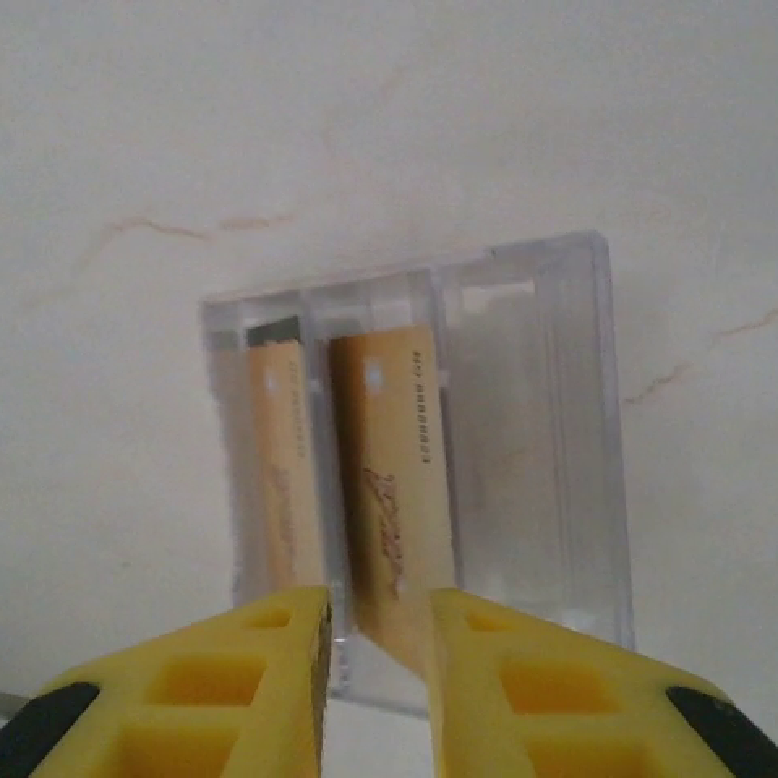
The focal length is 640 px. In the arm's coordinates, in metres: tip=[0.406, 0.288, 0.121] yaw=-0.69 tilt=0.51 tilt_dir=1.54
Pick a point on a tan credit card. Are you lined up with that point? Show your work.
Tan credit card: at (381, 371)
Where the gripper would land: (449, 527)
Gap right in the image ~ -0.019 m
Gap up in the image ~ 0.034 m
Image right, in the arm's axes = (cos(yaw), sin(yaw)) = (cos(-0.69), sin(-0.69)) = (0.771, -0.637)
Image up, in the arm's axes = (-sin(yaw), cos(yaw)) = (0.637, 0.771)
Move = gap right * image right + gap up * image up = -0.019 * (0.771, -0.637) + 0.034 * (0.637, 0.771) = (0.007, 0.038) m
New position = tip + move = (0.406, 0.288) + (0.007, 0.038) = (0.413, 0.326) m
Length of the move = sqrt(0.007**2 + 0.038**2) = 0.039 m
Lined up (within 0.02 m)? 0.039 >= 0.02, so no
